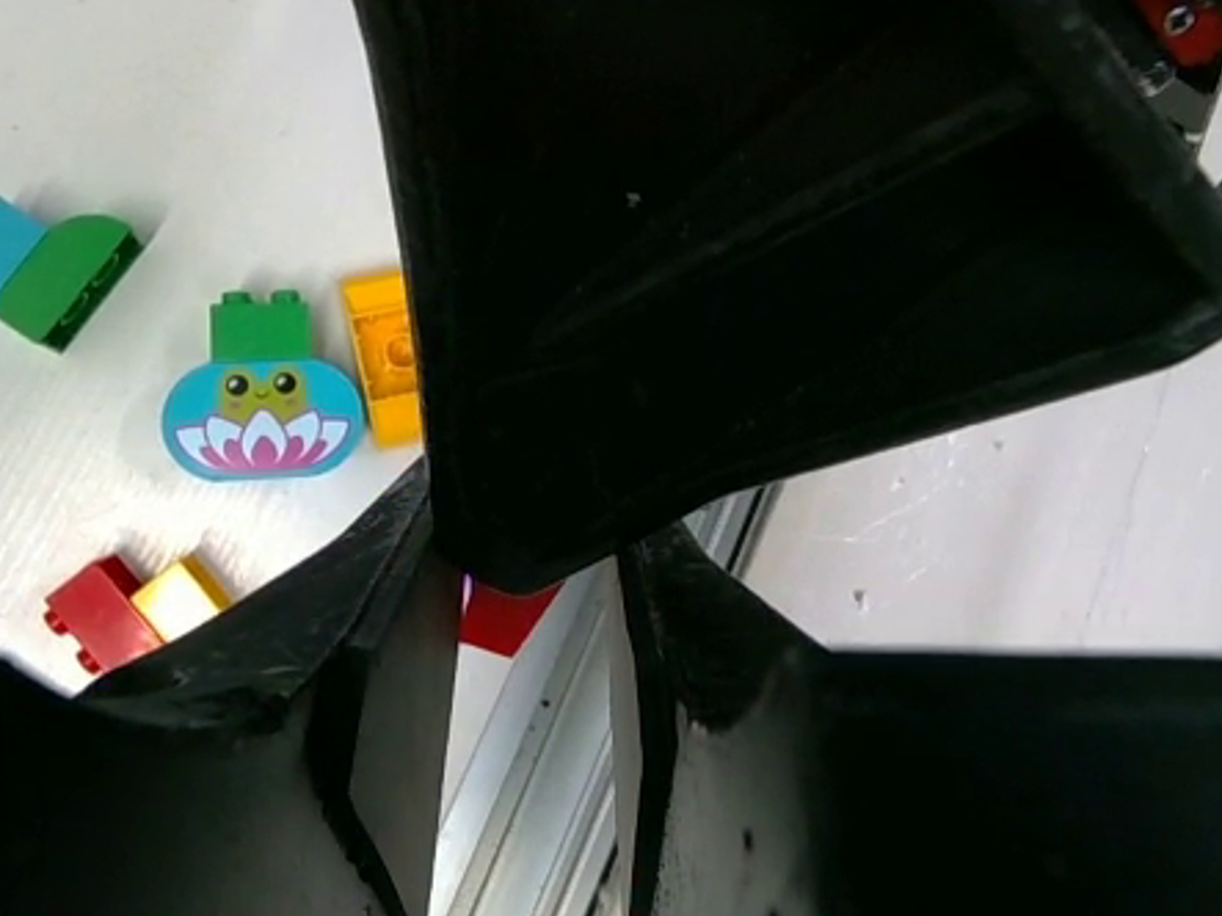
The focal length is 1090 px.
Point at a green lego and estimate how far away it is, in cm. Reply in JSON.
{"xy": [249, 332], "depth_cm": 35.2}
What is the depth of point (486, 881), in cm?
38.8
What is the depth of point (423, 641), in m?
0.121
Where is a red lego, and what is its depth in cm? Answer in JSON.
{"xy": [89, 608], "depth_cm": 33.5}
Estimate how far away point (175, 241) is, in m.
0.379
